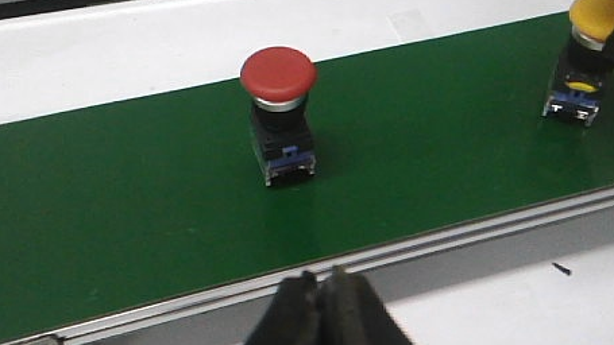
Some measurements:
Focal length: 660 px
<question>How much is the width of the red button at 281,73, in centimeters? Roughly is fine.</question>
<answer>I'd put it at 4 cm.</answer>
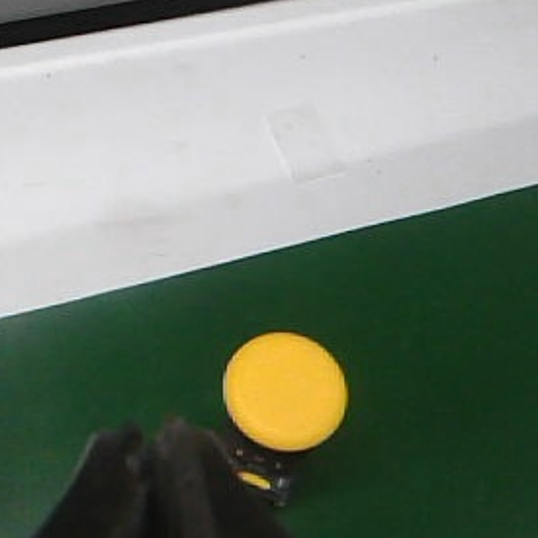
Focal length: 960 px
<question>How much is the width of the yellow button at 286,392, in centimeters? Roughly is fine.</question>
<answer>I'd put it at 4 cm.</answer>
